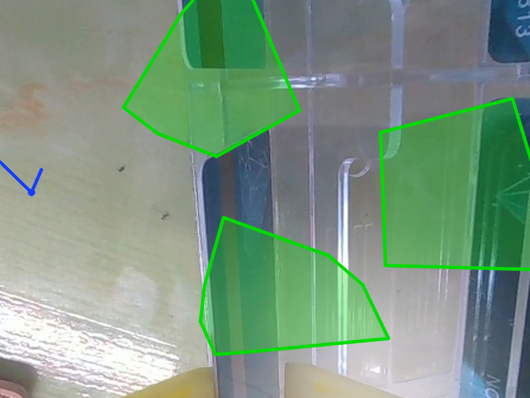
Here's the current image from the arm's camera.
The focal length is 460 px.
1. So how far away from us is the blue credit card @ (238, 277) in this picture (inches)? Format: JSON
{"estimate_in": 3.6}
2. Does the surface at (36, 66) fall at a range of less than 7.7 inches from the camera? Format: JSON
{"estimate": true}
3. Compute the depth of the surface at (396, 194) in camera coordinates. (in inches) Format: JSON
{"estimate_in": 5.0}
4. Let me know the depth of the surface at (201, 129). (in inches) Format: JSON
{"estimate_in": 4.8}
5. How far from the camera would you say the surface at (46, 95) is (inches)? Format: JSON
{"estimate_in": 4.4}
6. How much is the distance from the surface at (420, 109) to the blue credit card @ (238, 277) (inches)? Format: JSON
{"estimate_in": 2.5}
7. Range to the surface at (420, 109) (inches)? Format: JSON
{"estimate_in": 4.6}
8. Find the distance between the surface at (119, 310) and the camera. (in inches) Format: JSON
{"estimate_in": 5.1}
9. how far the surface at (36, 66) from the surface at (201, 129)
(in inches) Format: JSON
{"estimate_in": 1.7}
